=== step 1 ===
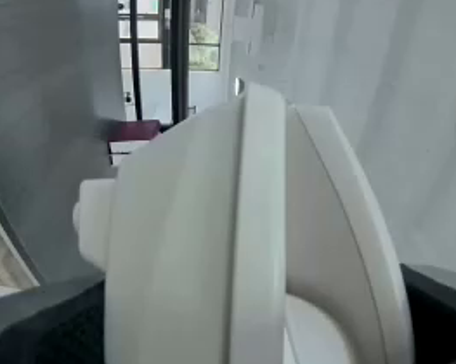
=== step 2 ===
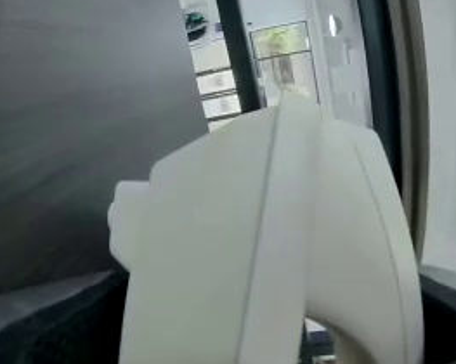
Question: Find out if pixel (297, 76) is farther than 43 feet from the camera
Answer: no

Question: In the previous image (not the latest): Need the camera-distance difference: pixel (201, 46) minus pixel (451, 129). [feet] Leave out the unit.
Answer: 18.7

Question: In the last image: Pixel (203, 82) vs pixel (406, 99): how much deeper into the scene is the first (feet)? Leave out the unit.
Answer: 26.2

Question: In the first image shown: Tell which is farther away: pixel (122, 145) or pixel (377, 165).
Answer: pixel (377, 165)

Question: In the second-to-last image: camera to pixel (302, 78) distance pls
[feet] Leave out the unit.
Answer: 18.9

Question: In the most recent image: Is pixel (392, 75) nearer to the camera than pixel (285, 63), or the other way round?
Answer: pixel (392, 75)

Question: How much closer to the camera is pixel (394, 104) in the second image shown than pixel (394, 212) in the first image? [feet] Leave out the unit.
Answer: 9.9

